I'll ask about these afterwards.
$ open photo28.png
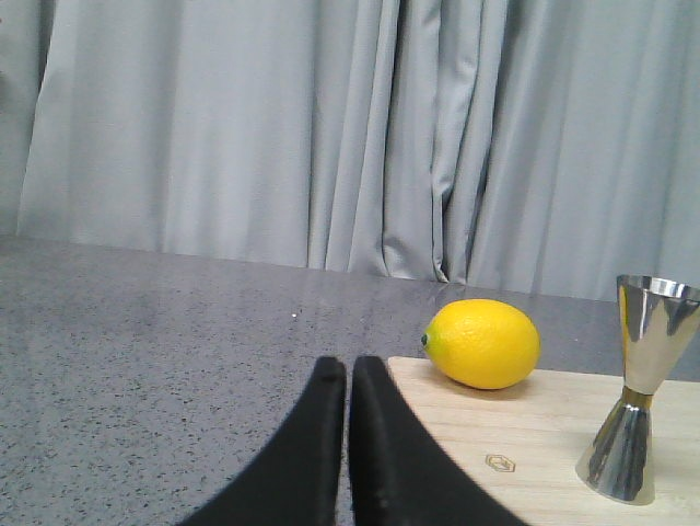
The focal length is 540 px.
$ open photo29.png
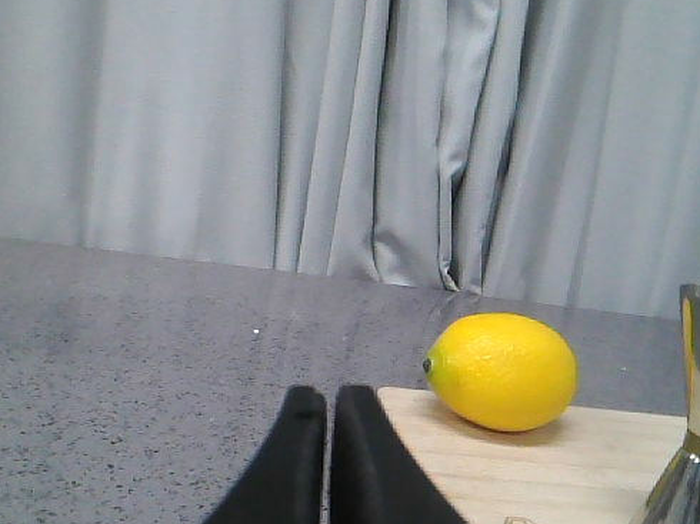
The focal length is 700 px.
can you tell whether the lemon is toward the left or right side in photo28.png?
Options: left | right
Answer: right
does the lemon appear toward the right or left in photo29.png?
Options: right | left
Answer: right
